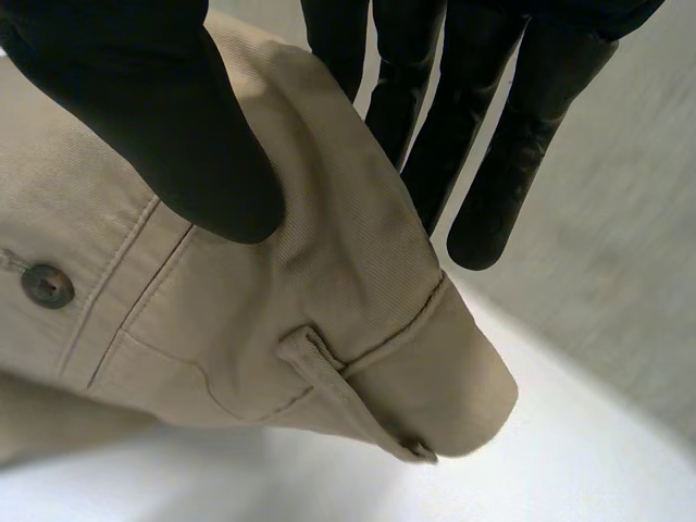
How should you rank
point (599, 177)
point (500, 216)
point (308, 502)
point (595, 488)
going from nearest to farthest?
point (500, 216), point (308, 502), point (595, 488), point (599, 177)

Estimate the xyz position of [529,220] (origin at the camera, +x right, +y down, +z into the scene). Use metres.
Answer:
(0.277, -0.056, 0.641)

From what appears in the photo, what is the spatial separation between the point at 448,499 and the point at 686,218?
0.492 meters

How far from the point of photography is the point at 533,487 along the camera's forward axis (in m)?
0.376

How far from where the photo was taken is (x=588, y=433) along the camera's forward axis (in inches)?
20.12

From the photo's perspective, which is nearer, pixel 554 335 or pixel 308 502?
pixel 308 502

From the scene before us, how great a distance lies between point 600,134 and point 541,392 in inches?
14.01

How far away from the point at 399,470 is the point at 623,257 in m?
0.469

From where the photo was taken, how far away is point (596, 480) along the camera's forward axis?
1.433 ft

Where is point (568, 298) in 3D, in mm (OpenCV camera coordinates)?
(332, 61, 632)

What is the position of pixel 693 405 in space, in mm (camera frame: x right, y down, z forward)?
(474, 201, 577)

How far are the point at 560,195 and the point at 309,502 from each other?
544 millimetres

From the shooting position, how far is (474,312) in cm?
66.9

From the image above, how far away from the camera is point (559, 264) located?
630 mm

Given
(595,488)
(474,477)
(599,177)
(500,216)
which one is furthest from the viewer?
(599,177)

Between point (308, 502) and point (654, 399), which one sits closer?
point (308, 502)

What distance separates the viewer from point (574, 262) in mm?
620

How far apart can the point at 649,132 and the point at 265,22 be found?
2.165 ft

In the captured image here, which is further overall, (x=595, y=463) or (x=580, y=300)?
(x=580, y=300)

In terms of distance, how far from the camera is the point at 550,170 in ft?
2.021

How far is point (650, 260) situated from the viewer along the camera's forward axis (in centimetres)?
57.5

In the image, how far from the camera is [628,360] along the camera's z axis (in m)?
0.606

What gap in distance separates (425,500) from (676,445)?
509 mm
